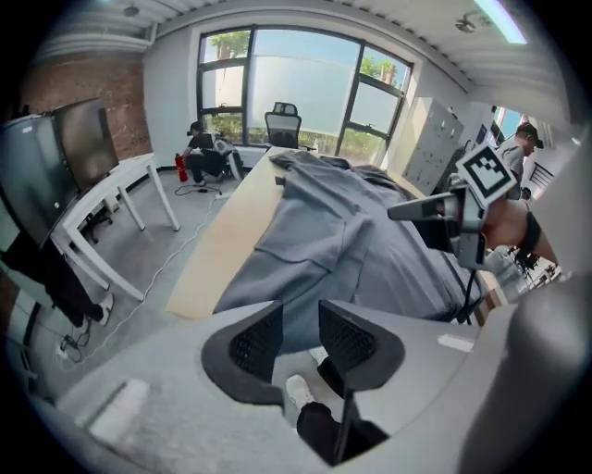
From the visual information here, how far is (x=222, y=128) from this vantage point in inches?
79.04

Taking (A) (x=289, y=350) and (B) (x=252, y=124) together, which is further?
(B) (x=252, y=124)

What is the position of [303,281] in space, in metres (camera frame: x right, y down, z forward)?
(0.008, 0.072, 0.194)

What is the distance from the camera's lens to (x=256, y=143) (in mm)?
2247

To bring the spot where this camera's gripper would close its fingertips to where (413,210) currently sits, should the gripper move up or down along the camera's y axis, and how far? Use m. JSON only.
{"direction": "up", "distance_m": 0.085}

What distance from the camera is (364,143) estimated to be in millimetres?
2173

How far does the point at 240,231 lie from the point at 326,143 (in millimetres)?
2611

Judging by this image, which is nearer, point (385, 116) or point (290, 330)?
point (290, 330)

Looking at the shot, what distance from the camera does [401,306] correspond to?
185mm

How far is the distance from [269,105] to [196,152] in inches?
54.52

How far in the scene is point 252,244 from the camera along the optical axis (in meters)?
0.243

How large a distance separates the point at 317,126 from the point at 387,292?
8.698ft

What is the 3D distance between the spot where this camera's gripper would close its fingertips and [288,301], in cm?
8.0

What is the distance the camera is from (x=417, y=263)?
0.254 m

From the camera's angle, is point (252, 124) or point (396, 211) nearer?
point (396, 211)

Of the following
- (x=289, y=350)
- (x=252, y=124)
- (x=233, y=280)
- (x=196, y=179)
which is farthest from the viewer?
(x=252, y=124)

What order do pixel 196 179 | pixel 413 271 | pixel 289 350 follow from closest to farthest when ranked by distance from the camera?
pixel 289 350, pixel 413 271, pixel 196 179

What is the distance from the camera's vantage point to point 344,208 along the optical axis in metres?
0.366

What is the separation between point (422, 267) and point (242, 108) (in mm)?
2845

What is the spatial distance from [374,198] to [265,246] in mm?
418

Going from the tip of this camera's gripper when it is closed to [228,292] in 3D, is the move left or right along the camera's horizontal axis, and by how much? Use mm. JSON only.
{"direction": "left", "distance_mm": 103}

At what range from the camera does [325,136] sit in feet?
7.075

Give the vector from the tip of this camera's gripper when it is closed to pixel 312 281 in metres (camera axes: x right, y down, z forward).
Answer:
(0.012, 0.020, 0.089)

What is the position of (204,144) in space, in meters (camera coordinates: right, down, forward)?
(-1.183, -1.102, 1.405)

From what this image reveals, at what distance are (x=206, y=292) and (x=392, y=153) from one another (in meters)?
2.889

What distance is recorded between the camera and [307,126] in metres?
2.049

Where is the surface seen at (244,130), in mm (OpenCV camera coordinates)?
(-926, -1740, 2015)
